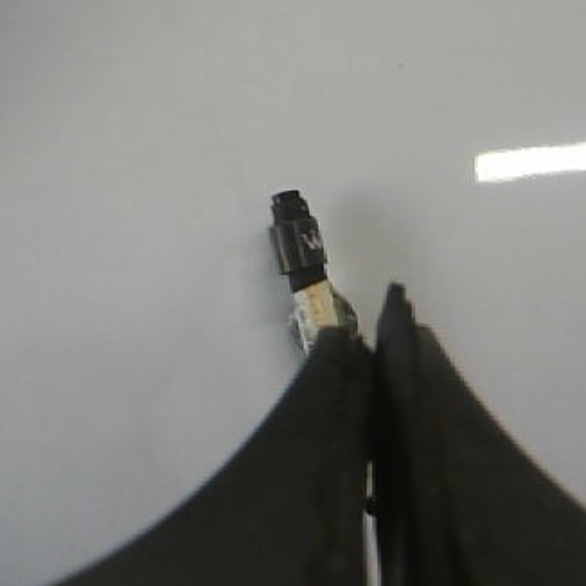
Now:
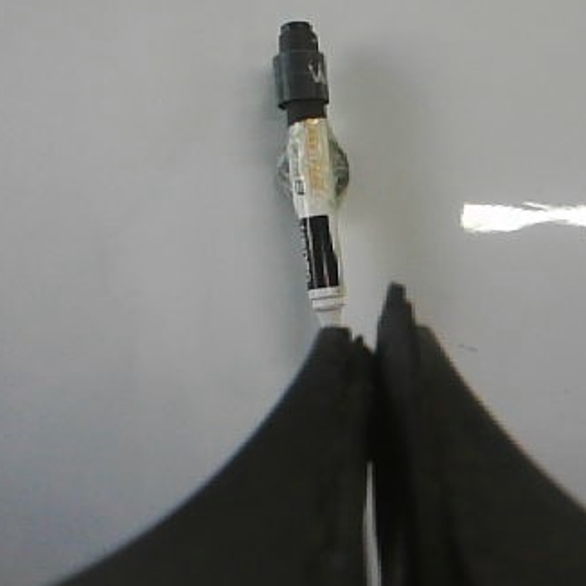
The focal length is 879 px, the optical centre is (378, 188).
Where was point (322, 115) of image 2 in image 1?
[323, 277]
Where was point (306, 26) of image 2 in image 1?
[295, 194]
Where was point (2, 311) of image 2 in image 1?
[57, 496]
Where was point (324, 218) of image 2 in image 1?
hidden
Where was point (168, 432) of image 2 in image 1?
hidden
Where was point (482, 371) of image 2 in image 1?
hidden
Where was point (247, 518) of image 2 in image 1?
on the gripper
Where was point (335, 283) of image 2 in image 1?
hidden
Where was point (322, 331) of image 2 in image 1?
on the gripper
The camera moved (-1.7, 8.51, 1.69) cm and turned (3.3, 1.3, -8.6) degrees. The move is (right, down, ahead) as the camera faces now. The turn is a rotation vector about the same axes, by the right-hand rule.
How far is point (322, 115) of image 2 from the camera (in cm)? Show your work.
Match in image 1: (323, 277)
Lens distortion: small
Without the rotation = (323, 277) rotated by (-3.3, -1.3, 8.6) degrees = (286, 318)
Shift in y = 318 − 115 = 203 px
Pixels from centre = 318 − 188 = 130 px
Depth = (focal length × move down − pixels from centre × move ahead) / shift = (879 × 8.51 − 130 × 1.69) / 203 = (7480.29 − 219.7) / 203 = 7260.59 / 203 = 35.8 cm
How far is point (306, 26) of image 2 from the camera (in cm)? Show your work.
Match in image 1: (295, 194)
Lens distortion: small
Without the rotation = (295, 194) rotated by (-3.3, -1.3, 8.6) degrees = (271, 231)
Shift in y = 231 − 26 = 205 px
Pixels from centre = 231 − 188 = 43 px
Depth = (focal length × move down − pixels from centre × move ahead) / shift = (879 × 8.51 − 43 × 1.69) / 205 = (7480.29 − 72.67) / 205 = 7407.62 / 205 = 36.1 cm
